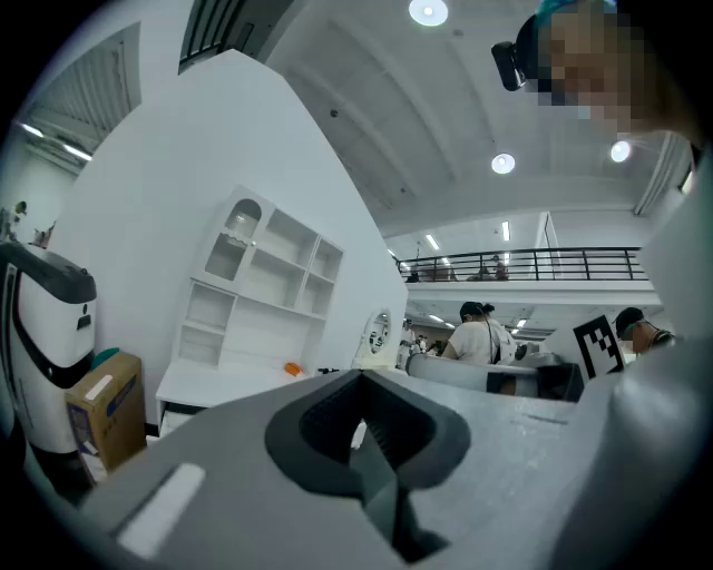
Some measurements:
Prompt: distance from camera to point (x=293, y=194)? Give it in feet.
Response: 4.3

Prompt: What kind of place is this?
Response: It is a large, high-ceilinged indoor space with white walls and a railed upper level.

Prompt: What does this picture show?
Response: A fisheye view past a dark gripper shows a large room with white shelving against a wall, a cardboard box beside a black-and-white machine, and several people in the background.

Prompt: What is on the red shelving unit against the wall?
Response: The shelving unit is white, not red, and its upper shelves look empty.

